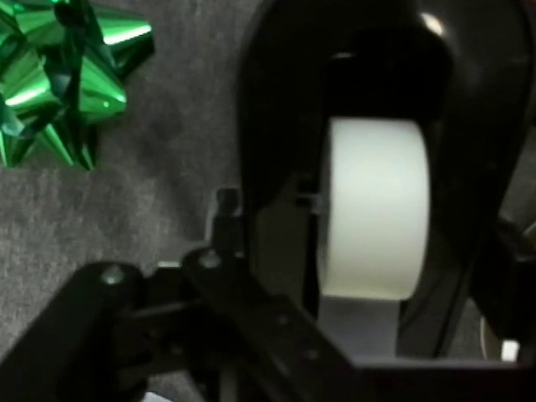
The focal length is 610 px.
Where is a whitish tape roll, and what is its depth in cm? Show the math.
Position in the image: (374, 185)
Opposite edges: (369, 298), (379, 120)
Apparent span = sqrt((379 - 369)^2 + (298 - 120)^2) = 178 px
Physical span: about 4.0 cm
Distance = focal length * physical span / apparent span = 610 * 4.0 / 178 = 13.7 cm
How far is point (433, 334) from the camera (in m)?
0.159
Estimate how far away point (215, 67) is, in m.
0.186
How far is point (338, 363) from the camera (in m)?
0.087
